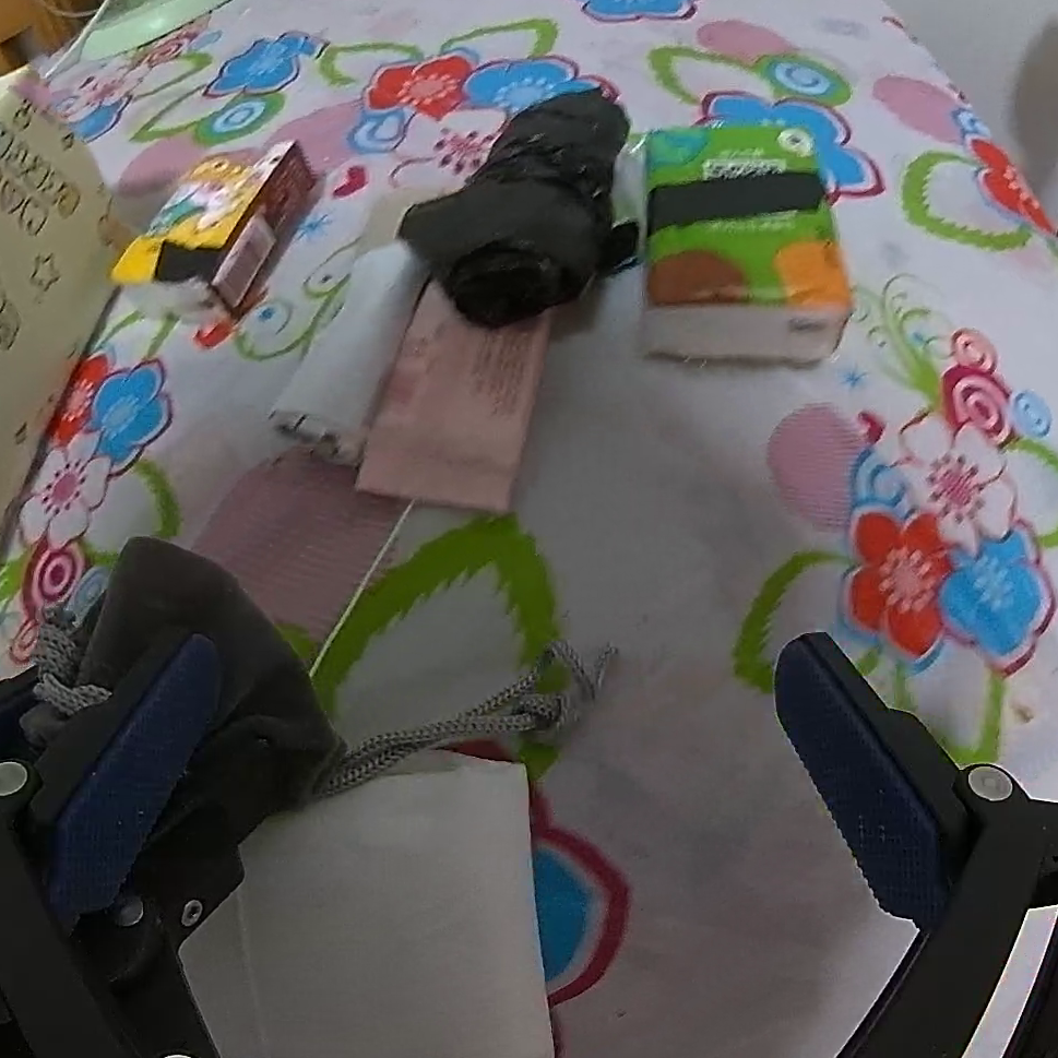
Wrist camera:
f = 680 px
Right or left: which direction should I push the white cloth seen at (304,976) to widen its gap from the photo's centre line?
left
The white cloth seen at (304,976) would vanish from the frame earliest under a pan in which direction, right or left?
right
